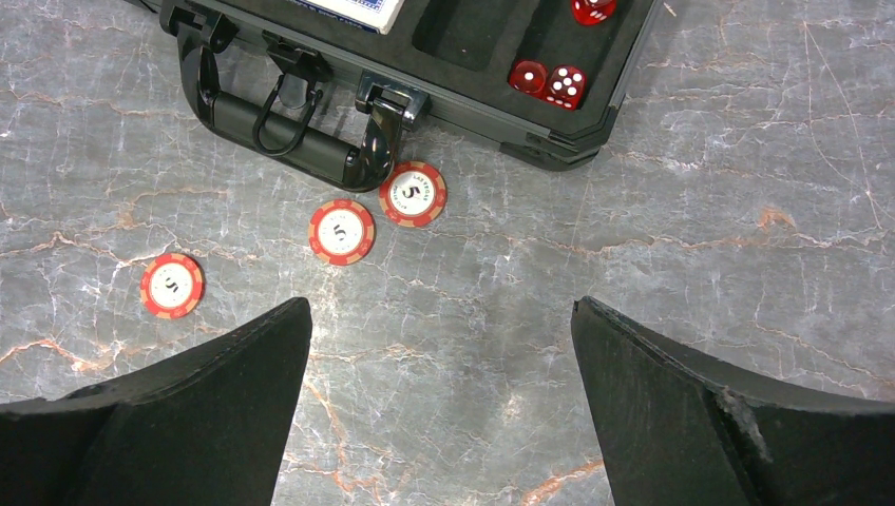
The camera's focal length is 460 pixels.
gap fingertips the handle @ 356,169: 131 mm.
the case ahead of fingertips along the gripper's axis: 131 mm.
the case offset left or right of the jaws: Left by 8 mm.
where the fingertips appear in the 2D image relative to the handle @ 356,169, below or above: Below.
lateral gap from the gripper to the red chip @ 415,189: Left by 16 mm.
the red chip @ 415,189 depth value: 271 mm.
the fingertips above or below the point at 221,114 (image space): Below.
